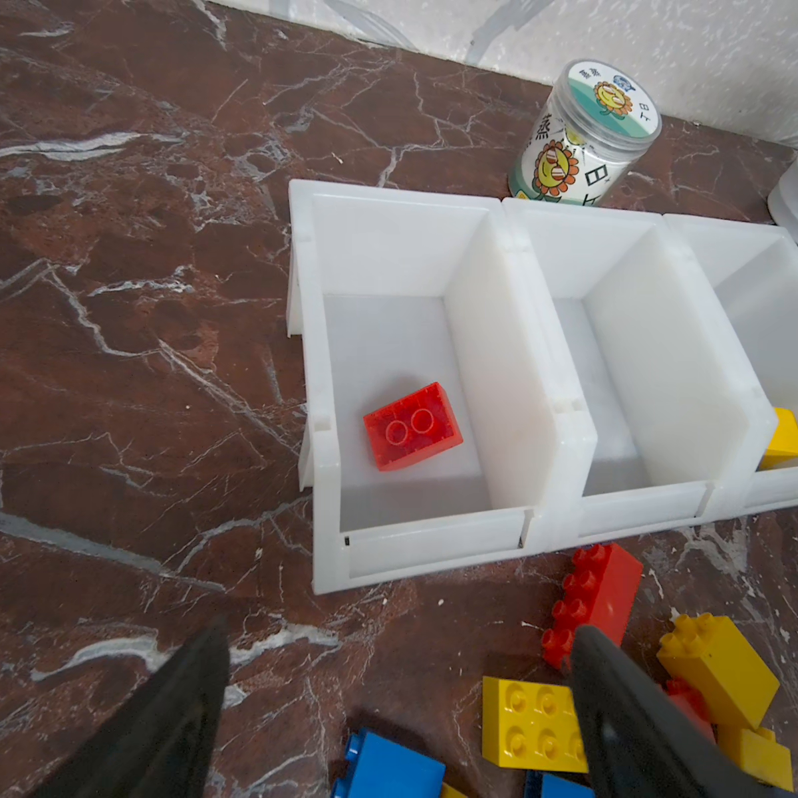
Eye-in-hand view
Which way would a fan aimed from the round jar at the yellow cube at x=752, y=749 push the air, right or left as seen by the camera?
right
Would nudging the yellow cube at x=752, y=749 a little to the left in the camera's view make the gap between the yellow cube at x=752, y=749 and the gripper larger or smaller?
smaller
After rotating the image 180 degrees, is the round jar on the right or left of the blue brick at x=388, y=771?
left
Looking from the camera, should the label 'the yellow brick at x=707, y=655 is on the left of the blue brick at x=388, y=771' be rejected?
yes
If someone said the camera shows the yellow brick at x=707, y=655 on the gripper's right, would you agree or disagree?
agree
